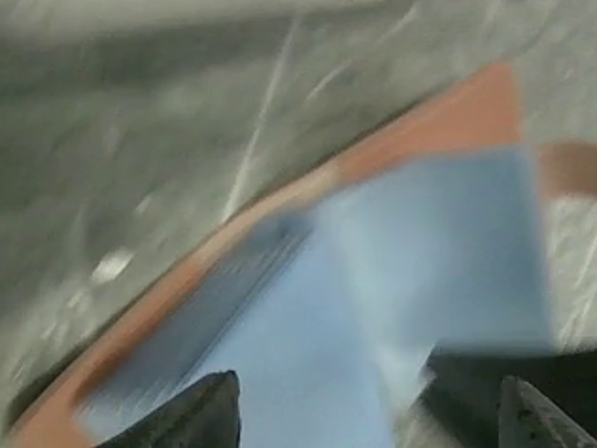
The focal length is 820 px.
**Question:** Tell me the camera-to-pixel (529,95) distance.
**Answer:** 281 millimetres

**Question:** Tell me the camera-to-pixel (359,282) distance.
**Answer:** 229 millimetres

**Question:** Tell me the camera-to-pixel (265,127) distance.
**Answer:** 203 millimetres

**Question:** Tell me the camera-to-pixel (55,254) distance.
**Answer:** 175 millimetres

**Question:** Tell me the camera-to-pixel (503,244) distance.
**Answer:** 233 millimetres

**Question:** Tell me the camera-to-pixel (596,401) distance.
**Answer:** 196 millimetres

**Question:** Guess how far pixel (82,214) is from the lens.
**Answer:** 177 millimetres

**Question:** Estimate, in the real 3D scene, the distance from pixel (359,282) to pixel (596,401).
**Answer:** 72 millimetres

